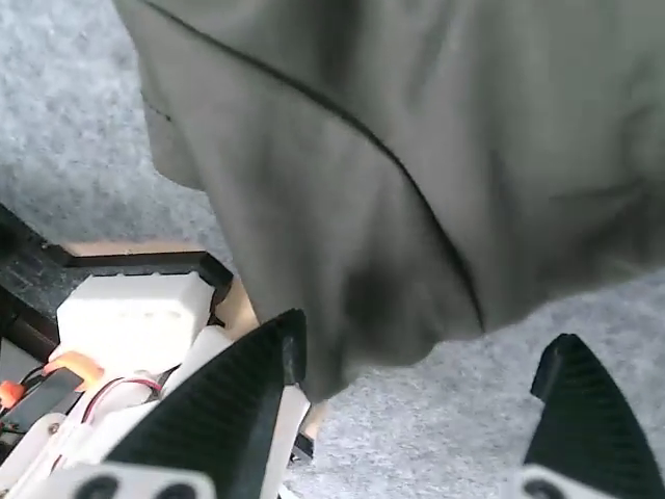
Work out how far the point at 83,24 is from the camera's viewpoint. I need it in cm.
12.2 centimetres
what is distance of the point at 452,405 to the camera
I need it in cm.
18.3 centimetres
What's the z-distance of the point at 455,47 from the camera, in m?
0.107 metres
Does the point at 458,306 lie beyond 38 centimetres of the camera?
nope
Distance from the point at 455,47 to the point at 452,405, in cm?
13.3 centimetres
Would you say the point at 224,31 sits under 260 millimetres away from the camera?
yep
